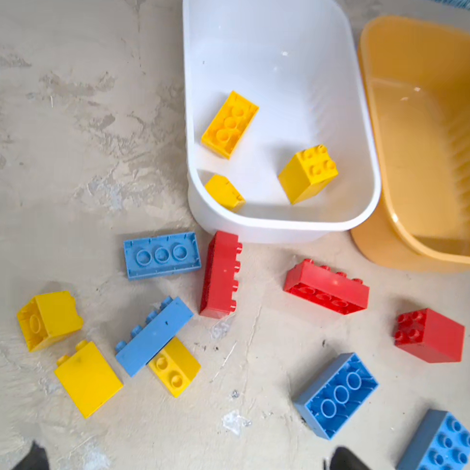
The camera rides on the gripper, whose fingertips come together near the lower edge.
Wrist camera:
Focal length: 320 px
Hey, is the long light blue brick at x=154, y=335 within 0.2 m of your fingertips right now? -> yes
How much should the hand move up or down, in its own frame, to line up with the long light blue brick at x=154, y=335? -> down: 0.056 m
